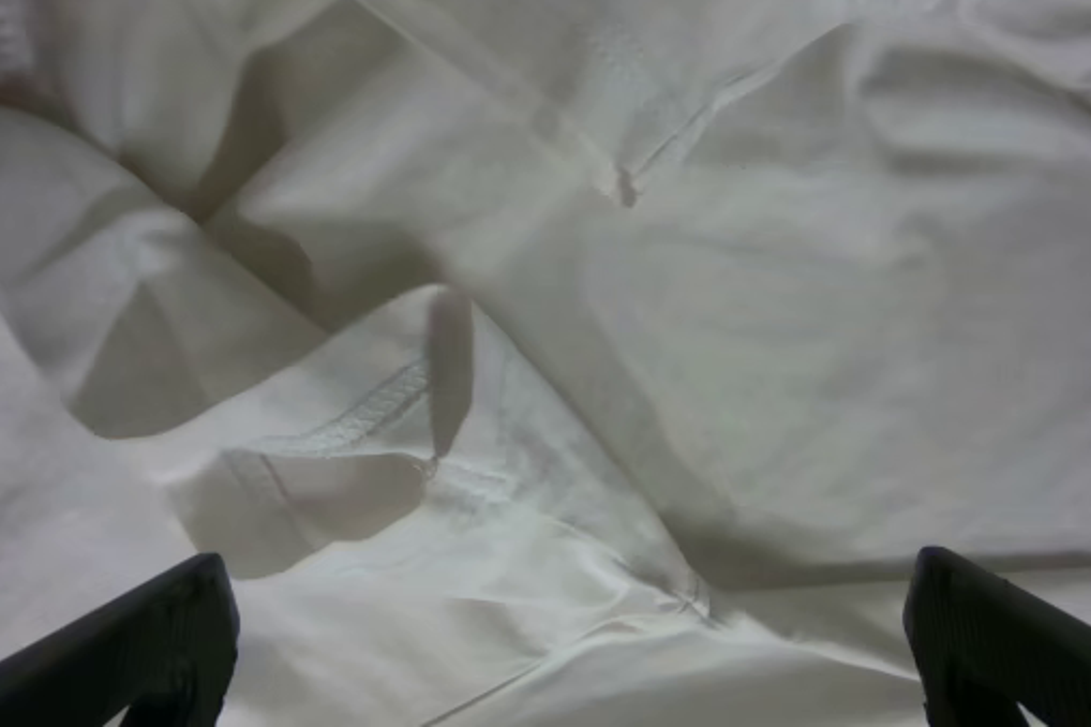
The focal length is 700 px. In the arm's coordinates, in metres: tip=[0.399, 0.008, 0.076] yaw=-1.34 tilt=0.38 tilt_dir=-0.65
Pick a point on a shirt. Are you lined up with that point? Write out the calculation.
Shirt: pixel (856, 277)
Going straight down, the gripper lands at: (480, 421)
Error right in the image ≈ 0.114 m
Error up in the image ≈ 0.029 m
Image right, in the arm's axes = (cos(yaw), sin(yaw)) = (cos(-1.34), sin(-1.34)) = (0.229, -0.973)
Image up, in the arm's axes = (-sin(yaw), cos(yaw)) = (0.973, 0.229)
Move = error right × image right + error up × image up = 0.114 × (0.229, -0.973) + 0.029 × (0.973, 0.229) = (0.054, -0.104) m
New position = tip + move = (0.399, 0.008) + (0.054, -0.104) = (0.453, -0.096) m
Distance to move = √(0.054² + (-0.104)²) = 0.117 m
Lined up (within 0.02 m)? 0.117 ≥ 0.02, so no
